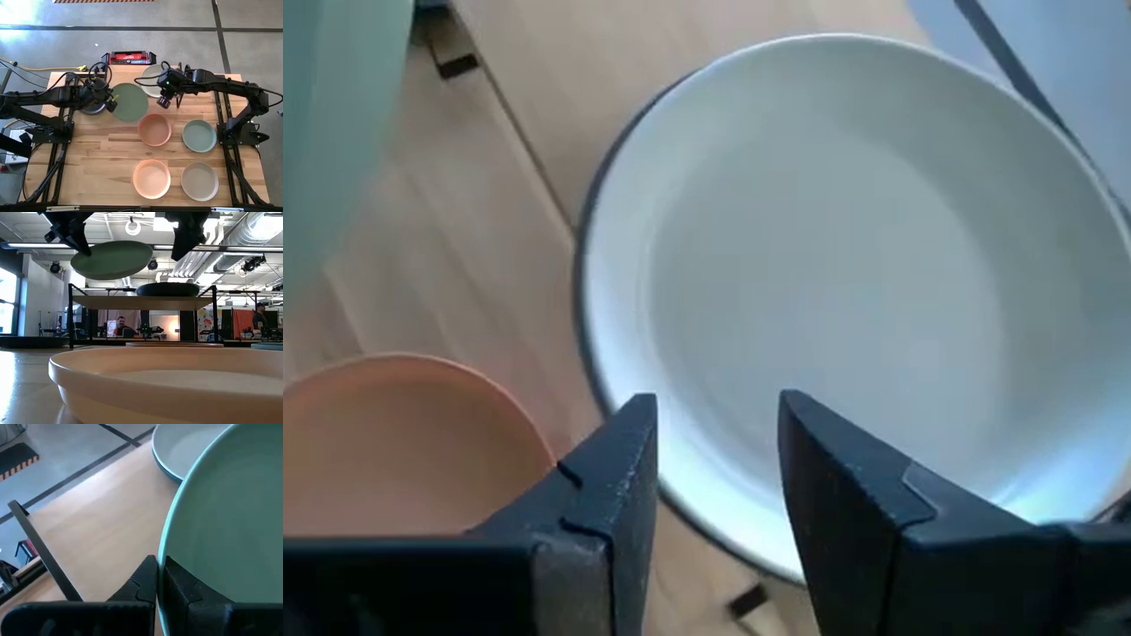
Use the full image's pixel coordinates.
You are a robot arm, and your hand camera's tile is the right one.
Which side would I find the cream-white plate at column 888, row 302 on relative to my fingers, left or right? right
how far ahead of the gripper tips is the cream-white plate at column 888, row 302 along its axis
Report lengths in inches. I'd say 4.3 inches.
